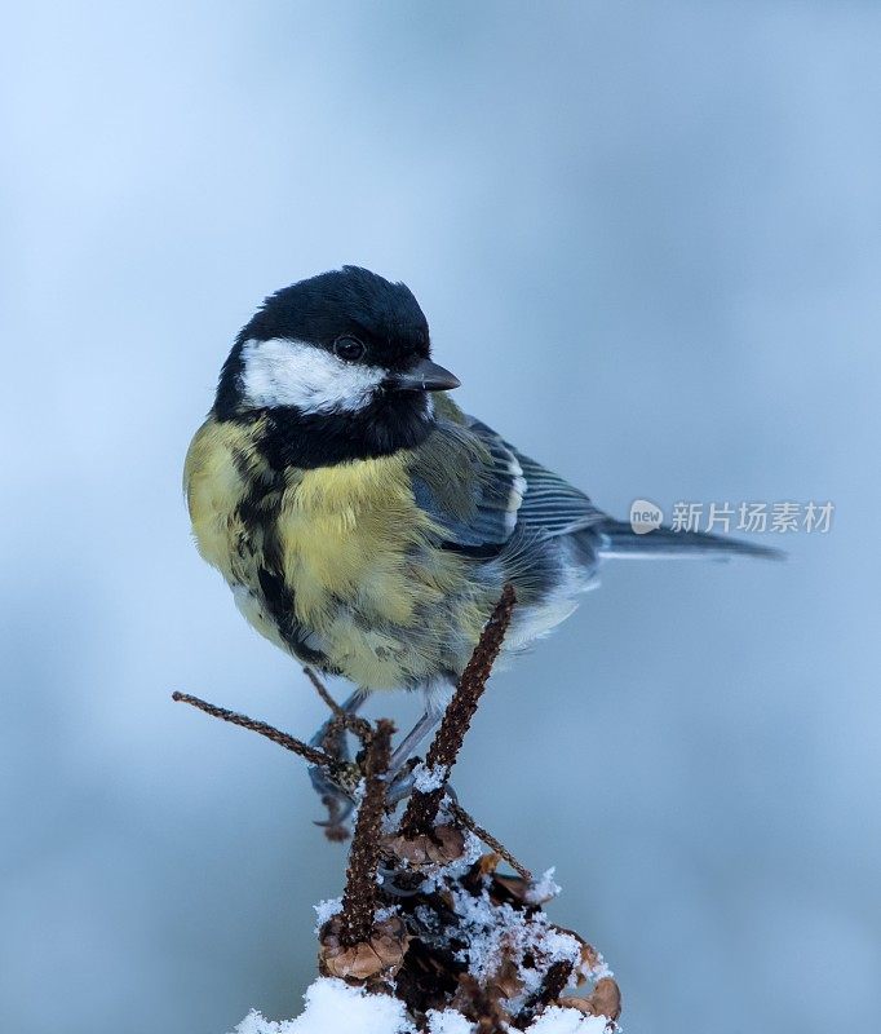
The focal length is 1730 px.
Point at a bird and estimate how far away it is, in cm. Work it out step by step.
Location: (385, 498)
Edges: (220, 374), (556, 622)
Apparent size = sqrt((556 - 220)**2 + (622 - 374)**2) = 418 px
Actual size ~ 5.3 cm
Depth = focal length * actual size / apparent size = 1730 * 5.3 / 418 = 21.9 cm
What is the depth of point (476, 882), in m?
0.163
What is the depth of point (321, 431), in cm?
21.8
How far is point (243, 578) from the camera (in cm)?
21.8
